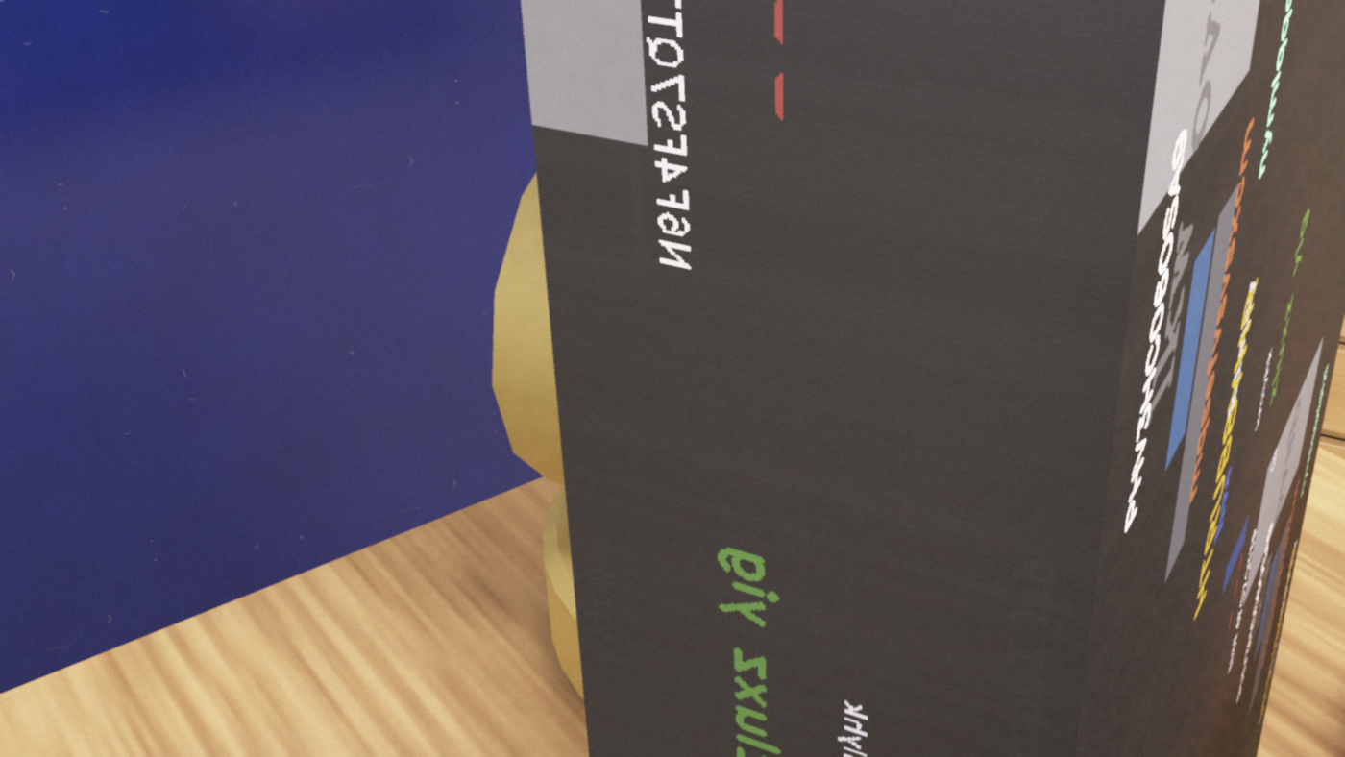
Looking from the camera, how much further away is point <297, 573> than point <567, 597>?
13.8 inches
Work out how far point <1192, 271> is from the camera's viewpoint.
5.8 inches
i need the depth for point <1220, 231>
6.2 inches
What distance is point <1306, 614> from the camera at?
17.9 inches
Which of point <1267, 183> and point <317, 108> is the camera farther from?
point <317, 108>
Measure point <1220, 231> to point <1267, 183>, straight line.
1.0 inches
